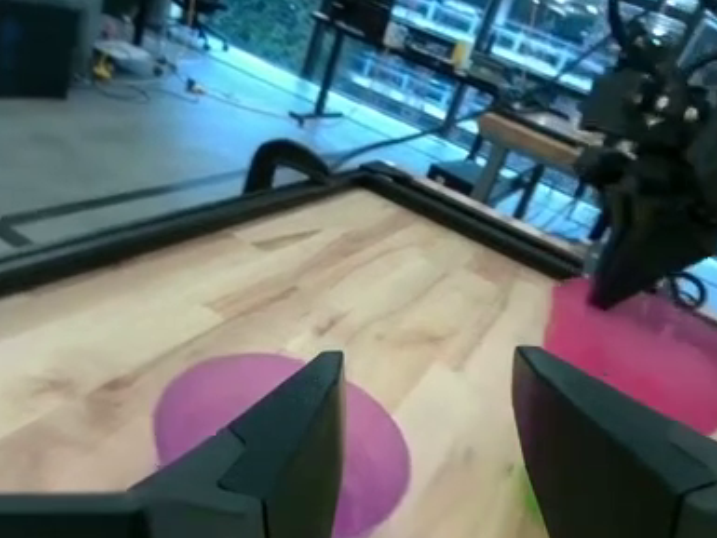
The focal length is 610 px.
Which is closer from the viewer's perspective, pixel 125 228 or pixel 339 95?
pixel 125 228

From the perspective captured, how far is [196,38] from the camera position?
14.866 ft

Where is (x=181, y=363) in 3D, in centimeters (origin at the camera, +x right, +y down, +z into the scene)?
(-10.7, 5.8, 36.7)

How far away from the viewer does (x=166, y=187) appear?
2.85 m

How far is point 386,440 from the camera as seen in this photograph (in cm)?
30.5

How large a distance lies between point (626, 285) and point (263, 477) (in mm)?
356

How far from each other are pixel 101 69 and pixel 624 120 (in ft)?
13.52

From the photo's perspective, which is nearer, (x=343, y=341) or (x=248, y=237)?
(x=343, y=341)

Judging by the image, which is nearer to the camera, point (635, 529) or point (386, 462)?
point (635, 529)

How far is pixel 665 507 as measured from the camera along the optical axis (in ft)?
0.19

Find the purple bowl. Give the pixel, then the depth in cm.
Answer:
(377, 458), 30.7 cm

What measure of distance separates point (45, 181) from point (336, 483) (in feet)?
9.10

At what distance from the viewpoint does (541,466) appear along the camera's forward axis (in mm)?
90

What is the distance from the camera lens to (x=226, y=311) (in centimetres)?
43.7

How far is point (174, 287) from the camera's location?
443 mm

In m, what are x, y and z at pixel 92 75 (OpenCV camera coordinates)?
(-1.700, -1.237, 3.868)

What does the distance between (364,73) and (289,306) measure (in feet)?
12.29

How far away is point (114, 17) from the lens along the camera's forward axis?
3.98m
